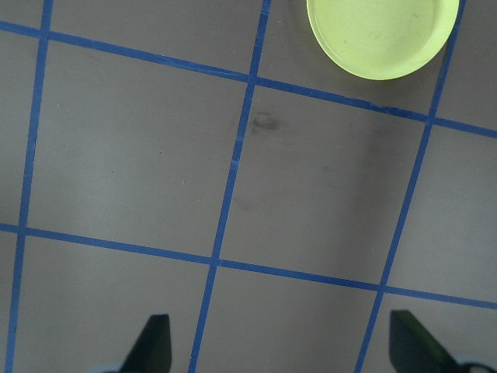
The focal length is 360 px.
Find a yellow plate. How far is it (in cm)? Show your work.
Pixel: (380, 34)
Edge pixels: (317, 40), (446, 40)
Apparent size = 446 - 317 = 129 px
True size ≈ 15.9 cm
Depth = focal length · true size / apparent size = 360 · 15.9 / 129 = 44.4 cm
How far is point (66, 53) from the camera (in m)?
0.41
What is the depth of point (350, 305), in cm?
50.8
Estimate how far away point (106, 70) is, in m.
0.42
